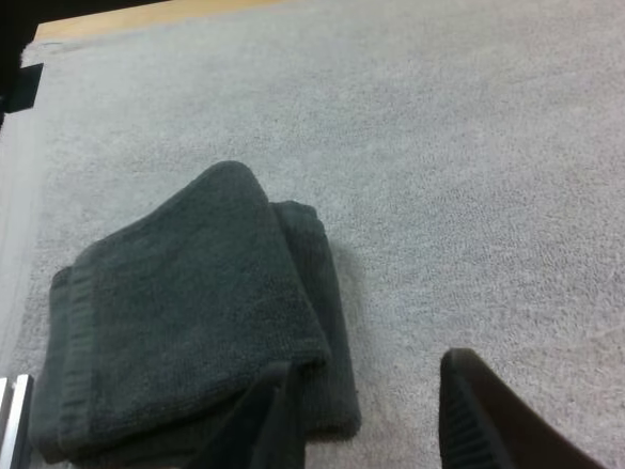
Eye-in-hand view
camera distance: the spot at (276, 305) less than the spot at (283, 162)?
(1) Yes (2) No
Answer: 1
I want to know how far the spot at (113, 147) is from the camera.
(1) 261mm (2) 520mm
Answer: 2
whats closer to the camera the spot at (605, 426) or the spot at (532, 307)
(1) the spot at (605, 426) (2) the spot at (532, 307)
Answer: 1
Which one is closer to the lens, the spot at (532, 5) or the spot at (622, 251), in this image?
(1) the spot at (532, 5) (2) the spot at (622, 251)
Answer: 2
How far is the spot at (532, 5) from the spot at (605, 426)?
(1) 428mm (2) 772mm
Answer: 1
